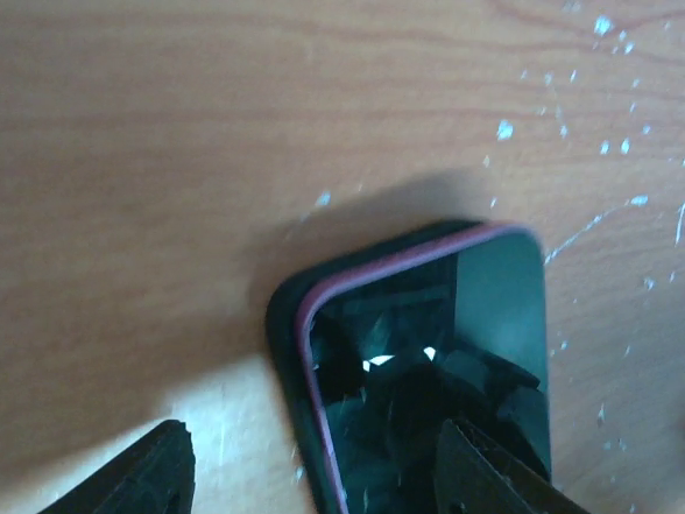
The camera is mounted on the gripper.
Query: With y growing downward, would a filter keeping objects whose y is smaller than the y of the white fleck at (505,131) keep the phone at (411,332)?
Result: no
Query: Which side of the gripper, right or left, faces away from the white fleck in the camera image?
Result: left
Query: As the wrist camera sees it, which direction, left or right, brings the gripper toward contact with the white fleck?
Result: right
